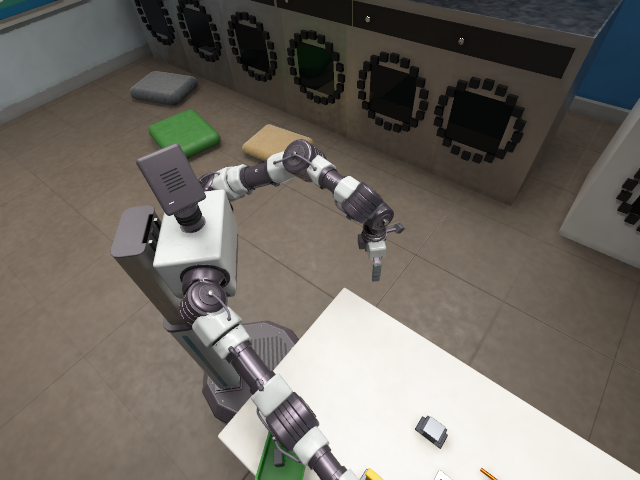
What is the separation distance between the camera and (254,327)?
6.354 ft

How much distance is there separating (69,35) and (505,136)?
4.533 meters

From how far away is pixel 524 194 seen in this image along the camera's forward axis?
2.764 meters

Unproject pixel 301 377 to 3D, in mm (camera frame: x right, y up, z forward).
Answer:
(-65, -483, 1276)

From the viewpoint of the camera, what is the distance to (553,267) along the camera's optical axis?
2.348m

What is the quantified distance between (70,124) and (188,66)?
4.660ft

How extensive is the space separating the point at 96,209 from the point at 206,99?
1.695 meters

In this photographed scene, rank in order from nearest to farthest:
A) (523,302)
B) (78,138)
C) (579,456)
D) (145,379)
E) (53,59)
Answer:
(579,456) → (145,379) → (523,302) → (78,138) → (53,59)

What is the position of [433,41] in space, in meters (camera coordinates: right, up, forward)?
(0.710, 1.242, 2.274)

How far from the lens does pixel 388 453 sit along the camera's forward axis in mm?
1116

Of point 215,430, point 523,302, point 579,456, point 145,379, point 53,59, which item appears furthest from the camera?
point 53,59

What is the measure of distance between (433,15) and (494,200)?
1350 millimetres

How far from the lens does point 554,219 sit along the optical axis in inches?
102.16

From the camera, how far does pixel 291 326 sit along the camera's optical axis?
2200mm

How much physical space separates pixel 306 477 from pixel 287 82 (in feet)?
10.328

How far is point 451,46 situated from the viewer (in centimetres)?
222.5

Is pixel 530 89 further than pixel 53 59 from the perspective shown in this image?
No

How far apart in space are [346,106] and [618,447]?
2785 mm

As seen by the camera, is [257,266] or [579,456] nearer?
[579,456]

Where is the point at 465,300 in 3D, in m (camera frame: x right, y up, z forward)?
(0.896, -0.373, 2.239)

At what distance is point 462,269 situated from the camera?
2380 millimetres

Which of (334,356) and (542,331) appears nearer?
(334,356)

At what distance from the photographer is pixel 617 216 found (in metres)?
2.183
